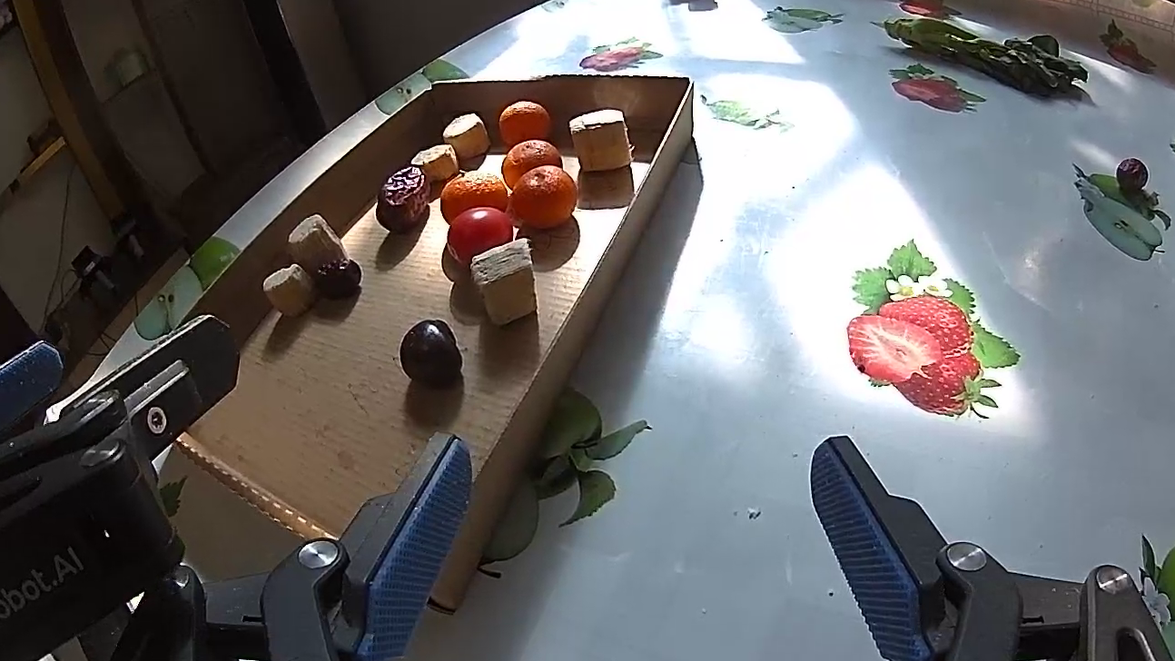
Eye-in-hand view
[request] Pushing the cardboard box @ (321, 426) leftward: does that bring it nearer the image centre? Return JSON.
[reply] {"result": "no"}
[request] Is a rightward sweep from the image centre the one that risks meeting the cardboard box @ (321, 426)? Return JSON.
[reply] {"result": "no"}
